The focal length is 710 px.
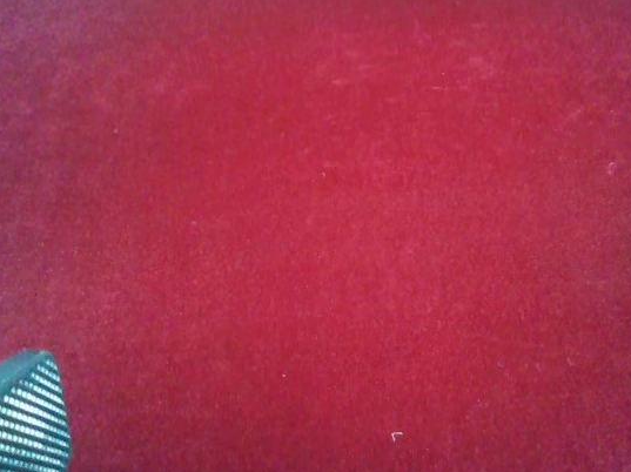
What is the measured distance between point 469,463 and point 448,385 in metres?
0.040

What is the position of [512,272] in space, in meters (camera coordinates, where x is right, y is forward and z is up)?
(0.113, 0.409, -0.021)

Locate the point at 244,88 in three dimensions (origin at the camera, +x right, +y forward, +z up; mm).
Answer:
(-49, 496, 102)

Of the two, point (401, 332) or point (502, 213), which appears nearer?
point (401, 332)

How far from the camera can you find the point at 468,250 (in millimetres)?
418

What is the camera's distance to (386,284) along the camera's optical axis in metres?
0.409

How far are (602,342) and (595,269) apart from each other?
4.5cm

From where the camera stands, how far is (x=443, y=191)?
0.442 m

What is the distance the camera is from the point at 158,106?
0.490 metres

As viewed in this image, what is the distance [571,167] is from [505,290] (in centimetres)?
10.2

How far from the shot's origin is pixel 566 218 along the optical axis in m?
0.428

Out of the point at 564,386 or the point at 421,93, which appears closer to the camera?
the point at 564,386

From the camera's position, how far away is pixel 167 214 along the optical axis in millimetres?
441

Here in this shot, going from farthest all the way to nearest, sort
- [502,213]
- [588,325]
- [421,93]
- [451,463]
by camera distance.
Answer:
[421,93] > [502,213] > [588,325] > [451,463]

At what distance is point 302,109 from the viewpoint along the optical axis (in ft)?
1.585

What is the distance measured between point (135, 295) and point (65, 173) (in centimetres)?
10.5

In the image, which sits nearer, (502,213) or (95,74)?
(502,213)

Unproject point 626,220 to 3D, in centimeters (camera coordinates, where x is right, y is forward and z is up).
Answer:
(18.6, 42.5, 1.0)

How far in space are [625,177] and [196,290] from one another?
0.271m

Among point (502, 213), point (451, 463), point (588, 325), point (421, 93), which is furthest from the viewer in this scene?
point (421, 93)

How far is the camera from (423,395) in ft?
1.223

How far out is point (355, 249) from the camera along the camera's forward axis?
0.422 metres

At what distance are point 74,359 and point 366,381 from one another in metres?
0.156
